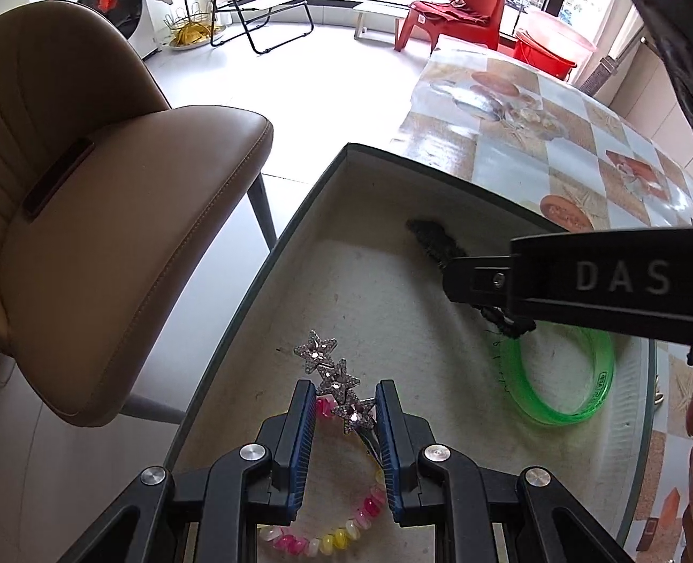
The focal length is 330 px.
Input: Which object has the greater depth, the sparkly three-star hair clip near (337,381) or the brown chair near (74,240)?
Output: the brown chair
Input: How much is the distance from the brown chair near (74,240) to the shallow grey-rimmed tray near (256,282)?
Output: 36.9 cm
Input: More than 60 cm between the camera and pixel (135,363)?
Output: nope
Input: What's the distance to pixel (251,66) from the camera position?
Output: 130.5 cm
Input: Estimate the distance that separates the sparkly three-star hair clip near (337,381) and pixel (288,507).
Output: 7.9 cm
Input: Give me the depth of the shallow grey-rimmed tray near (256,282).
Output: 13.1 cm
